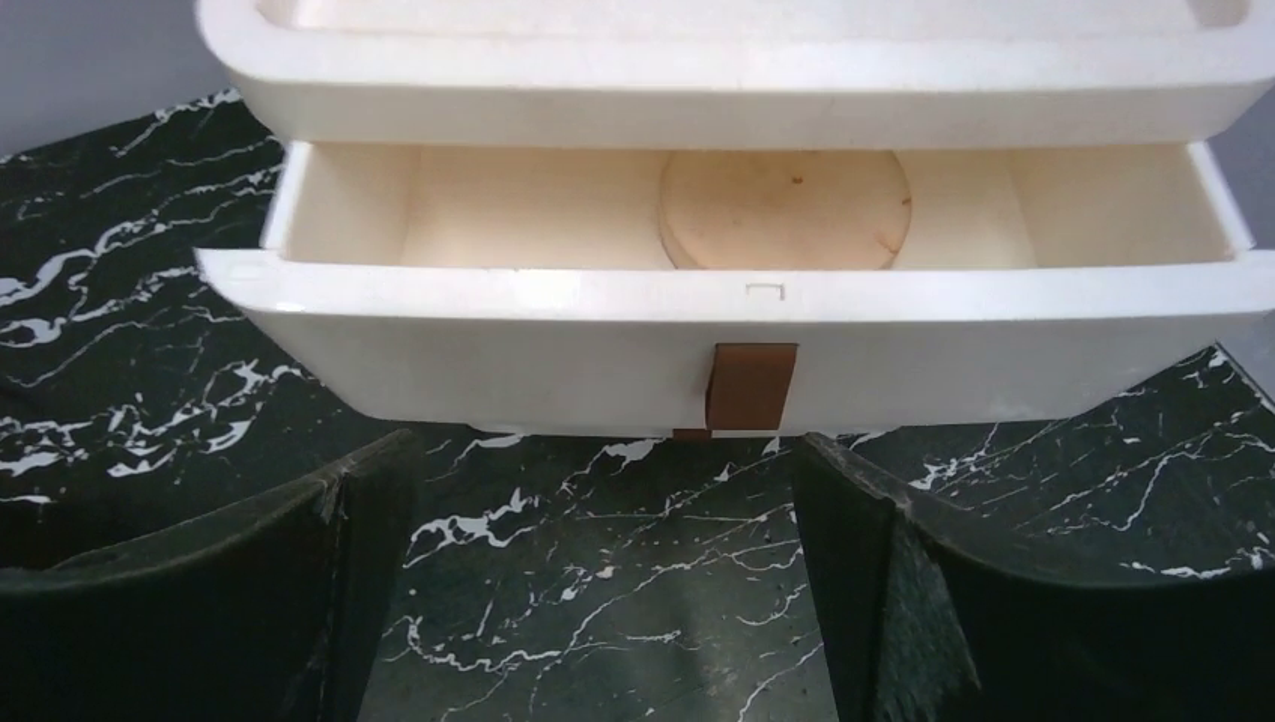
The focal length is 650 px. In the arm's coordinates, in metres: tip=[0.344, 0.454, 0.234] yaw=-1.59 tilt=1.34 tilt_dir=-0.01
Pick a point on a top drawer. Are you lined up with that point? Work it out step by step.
Top drawer: at (569, 74)
Spot straight below the gripper: (625, 587)
Gap right in the picture ≈ -0.007 m
Gap up in the picture ≈ 0.076 m
Picture right, in the arm's axes = (cos(yaw), sin(yaw)) = (cos(-1.59), sin(-1.59)) = (-0.019, -1.000)
Picture up, in the arm's axes = (-sin(yaw), cos(yaw)) = (1.000, -0.019)
Move = gap right × picture right + gap up × picture up = -0.007 × (-0.019, -1.000) + 0.076 × (1.000, -0.019) = (0.076, 0.006) m
Goal = tip + move = (0.344, 0.454) + (0.076, 0.006) = (0.420, 0.460) m
Length of the move = √(0.076² + 0.006²) = 0.076 m
Lined up (within 0.02 m)? 0.076 ≥ 0.02, so no
